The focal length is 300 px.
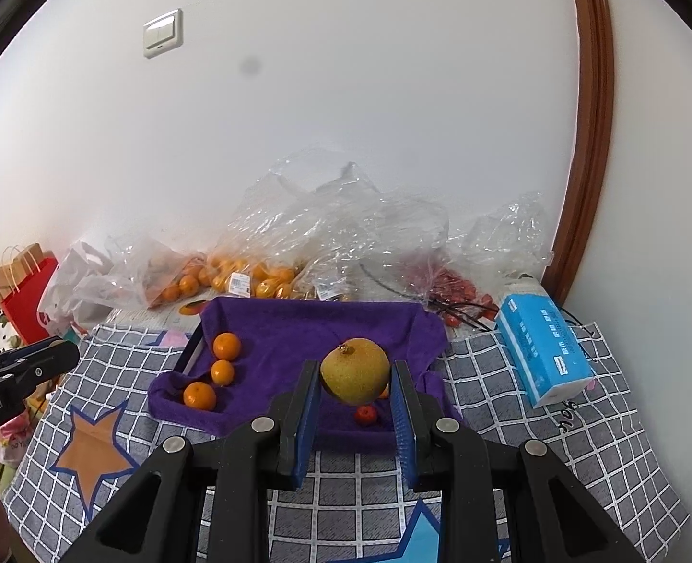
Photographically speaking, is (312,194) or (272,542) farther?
(312,194)

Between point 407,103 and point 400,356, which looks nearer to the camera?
point 400,356

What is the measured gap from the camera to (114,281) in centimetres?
36.9

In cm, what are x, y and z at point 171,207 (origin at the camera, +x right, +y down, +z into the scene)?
(-36.0, -15.6, 52.1)

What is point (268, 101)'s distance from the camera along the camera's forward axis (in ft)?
1.363

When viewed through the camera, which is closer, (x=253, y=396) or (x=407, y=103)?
(x=253, y=396)

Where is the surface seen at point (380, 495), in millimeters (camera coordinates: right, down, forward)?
(32, 206, 232)

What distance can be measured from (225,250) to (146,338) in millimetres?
210

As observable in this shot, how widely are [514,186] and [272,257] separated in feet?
1.517

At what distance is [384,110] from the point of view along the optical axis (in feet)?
1.379

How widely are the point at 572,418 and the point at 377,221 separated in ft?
1.203

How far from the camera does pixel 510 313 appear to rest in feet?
1.177

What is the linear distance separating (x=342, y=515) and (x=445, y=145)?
21.11 inches

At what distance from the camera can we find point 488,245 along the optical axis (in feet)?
1.497

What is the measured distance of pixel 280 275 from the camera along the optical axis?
49.6 centimetres

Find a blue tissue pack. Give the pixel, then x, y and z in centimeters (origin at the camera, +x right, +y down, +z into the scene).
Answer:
(544,348), at (24.0, 7.9, 29.3)

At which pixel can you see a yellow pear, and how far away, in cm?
[356, 370], 10.5 cm

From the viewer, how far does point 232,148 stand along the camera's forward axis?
18.13 inches

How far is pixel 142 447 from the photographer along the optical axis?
0.256 metres
